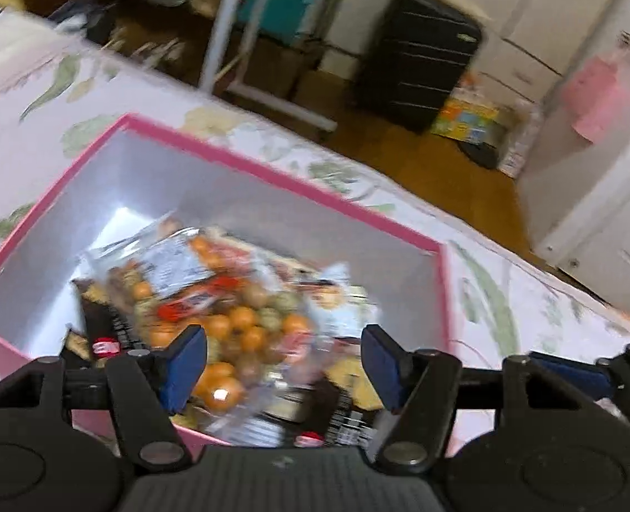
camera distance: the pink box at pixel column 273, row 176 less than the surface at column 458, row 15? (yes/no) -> Yes.
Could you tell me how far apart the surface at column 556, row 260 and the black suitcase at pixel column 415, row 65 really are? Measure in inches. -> 36 inches.
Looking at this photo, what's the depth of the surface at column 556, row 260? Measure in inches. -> 55 inches.
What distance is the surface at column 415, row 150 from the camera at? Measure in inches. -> 60 inches.
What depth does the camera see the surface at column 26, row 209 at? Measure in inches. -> 13 inches.
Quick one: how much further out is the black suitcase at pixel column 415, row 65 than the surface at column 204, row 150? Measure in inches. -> 42 inches.
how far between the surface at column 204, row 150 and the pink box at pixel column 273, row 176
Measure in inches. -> 2 inches.
